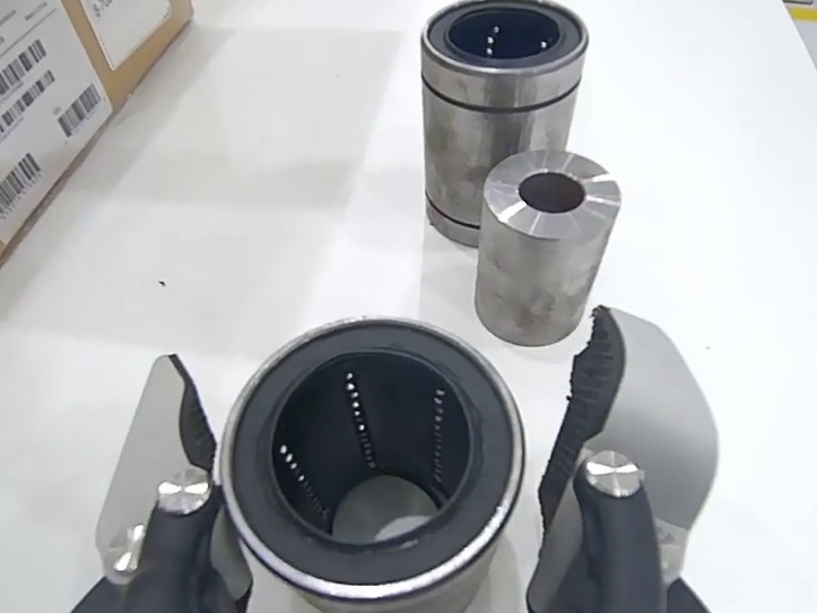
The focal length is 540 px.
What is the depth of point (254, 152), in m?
0.252
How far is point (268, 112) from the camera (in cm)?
27.2
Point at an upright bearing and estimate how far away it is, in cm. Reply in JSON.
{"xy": [372, 476], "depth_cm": 14.6}
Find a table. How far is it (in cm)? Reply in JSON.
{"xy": [275, 53], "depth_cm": 30.7}
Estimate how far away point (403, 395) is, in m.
0.114
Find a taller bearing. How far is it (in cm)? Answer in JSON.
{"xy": [502, 110], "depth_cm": 15.9}
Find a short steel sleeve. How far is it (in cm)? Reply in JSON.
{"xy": [547, 249], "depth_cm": 14.4}
